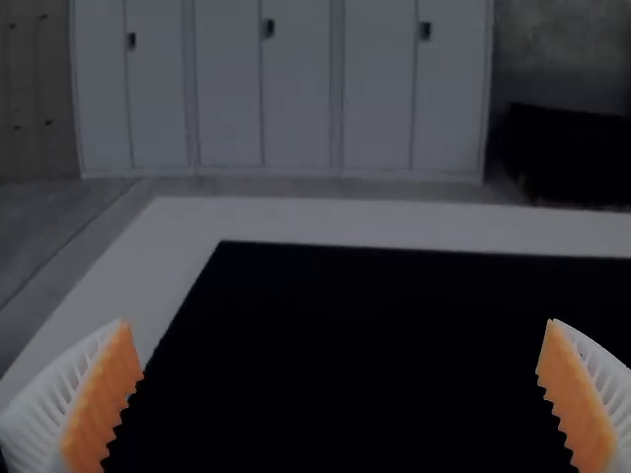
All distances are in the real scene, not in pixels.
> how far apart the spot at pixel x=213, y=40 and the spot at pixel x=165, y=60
Approx. 0.36 m
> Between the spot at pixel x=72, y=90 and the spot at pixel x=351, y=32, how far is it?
Approx. 1.97 m
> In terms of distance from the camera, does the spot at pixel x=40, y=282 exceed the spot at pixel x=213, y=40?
No
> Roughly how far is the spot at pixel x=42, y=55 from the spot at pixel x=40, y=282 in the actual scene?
Approx. 1.93 m
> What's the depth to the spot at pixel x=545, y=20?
Approx. 3.25 m
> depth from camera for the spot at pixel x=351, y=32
Approx. 3.07 m
